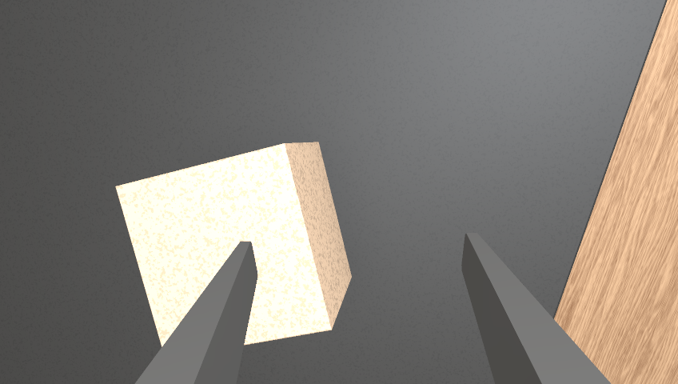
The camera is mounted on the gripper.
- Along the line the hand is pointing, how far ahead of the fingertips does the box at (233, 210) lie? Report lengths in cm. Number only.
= 10.2
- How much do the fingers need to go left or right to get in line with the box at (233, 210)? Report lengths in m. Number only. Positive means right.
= -0.067
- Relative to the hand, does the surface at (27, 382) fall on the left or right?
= left
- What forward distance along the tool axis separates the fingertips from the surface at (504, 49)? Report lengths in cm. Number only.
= 21.3
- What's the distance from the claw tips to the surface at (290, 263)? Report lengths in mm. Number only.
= 120
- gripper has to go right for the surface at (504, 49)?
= Yep
